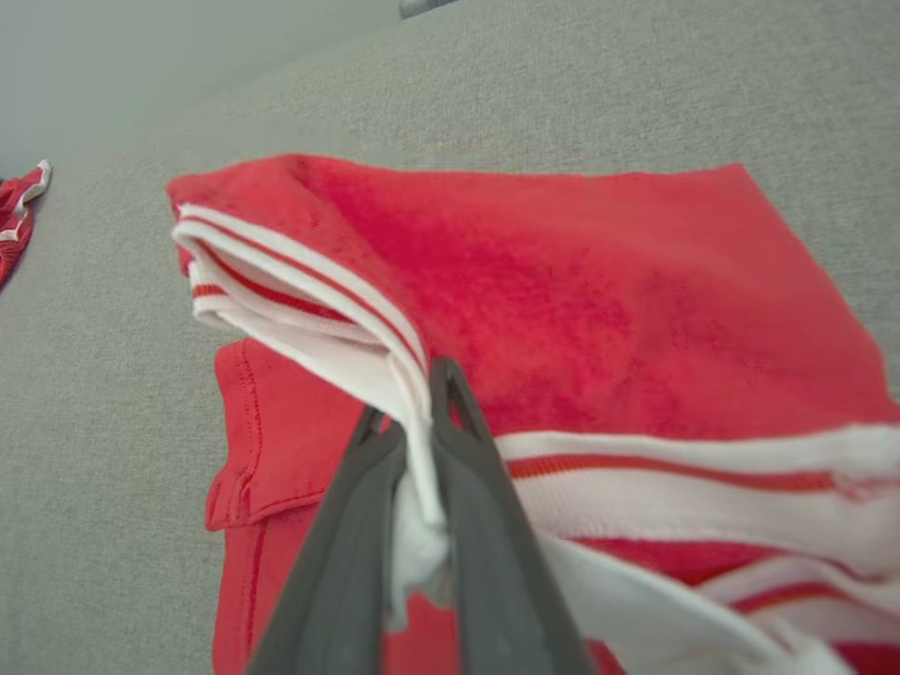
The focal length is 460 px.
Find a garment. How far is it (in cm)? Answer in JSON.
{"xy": [624, 298], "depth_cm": 14.0}
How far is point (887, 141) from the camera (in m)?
0.165
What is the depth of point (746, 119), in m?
0.189
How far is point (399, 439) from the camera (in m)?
0.080
